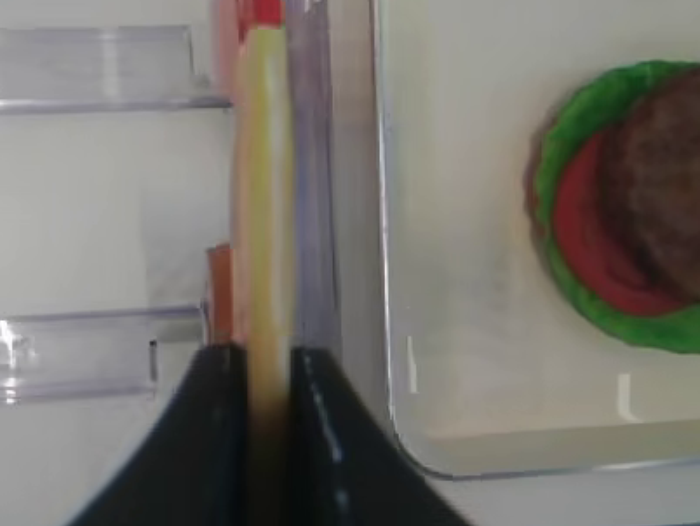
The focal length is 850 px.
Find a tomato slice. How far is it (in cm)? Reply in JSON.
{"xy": [596, 258], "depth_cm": 33.2}
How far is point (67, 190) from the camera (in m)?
0.34
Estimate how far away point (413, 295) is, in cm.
35.6
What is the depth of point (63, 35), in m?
0.34
